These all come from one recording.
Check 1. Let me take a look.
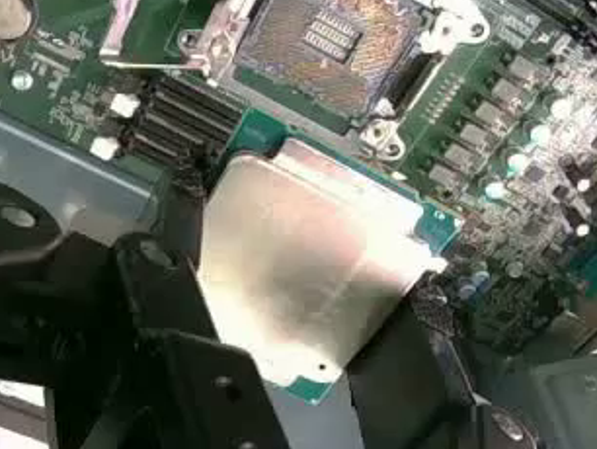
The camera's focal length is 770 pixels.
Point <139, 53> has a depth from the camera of 31 centimetres.
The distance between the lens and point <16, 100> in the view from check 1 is 31 centimetres.
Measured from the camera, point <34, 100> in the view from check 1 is 31 centimetres away.
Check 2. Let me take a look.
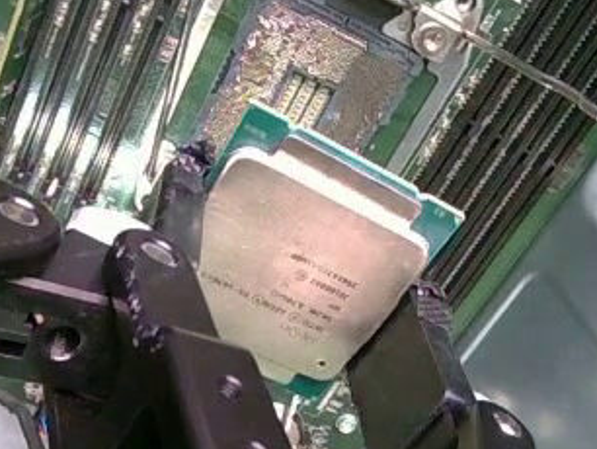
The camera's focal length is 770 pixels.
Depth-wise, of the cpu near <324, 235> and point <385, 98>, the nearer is the cpu near <324, 235>.
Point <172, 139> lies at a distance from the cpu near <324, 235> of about 11 centimetres.
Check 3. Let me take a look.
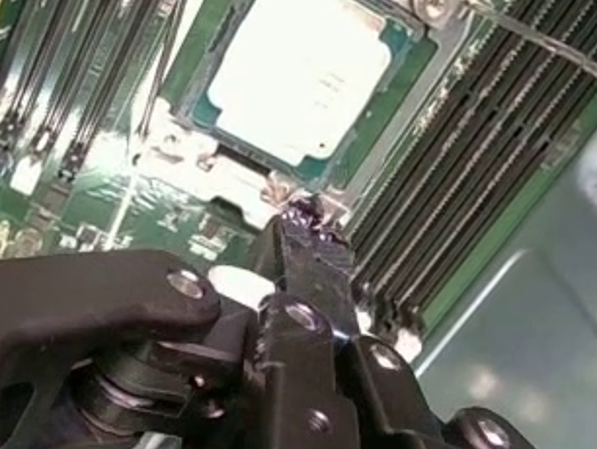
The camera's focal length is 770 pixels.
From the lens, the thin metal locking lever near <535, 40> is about 23 centimetres away.
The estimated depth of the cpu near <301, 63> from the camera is 23 centimetres.
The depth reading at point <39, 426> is 10 centimetres.
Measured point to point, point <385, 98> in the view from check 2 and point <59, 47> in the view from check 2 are 9 centimetres apart.
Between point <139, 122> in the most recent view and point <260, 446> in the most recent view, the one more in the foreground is point <260, 446> in the most recent view.
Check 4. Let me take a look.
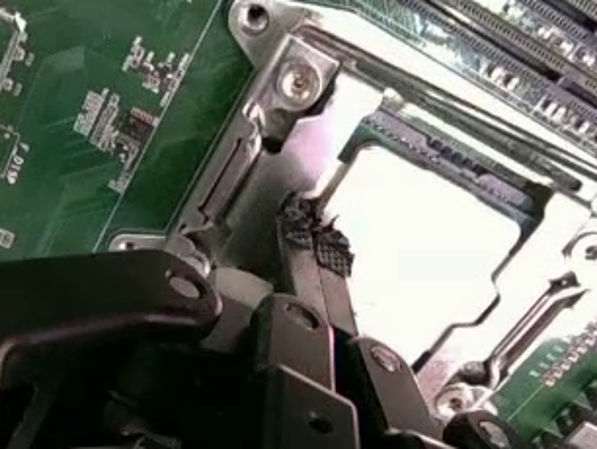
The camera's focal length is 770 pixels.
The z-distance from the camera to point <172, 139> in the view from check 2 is 24 centimetres.
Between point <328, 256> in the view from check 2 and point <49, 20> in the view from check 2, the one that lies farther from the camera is point <49, 20> in the view from check 2.
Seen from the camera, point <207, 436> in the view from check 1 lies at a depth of 8 centimetres.
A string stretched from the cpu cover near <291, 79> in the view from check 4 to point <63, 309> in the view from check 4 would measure 7 centimetres.
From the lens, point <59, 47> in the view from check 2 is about 22 centimetres away.
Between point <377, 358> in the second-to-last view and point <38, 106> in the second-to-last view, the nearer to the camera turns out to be point <377, 358> in the second-to-last view.
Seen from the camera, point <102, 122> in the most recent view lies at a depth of 15 centimetres.
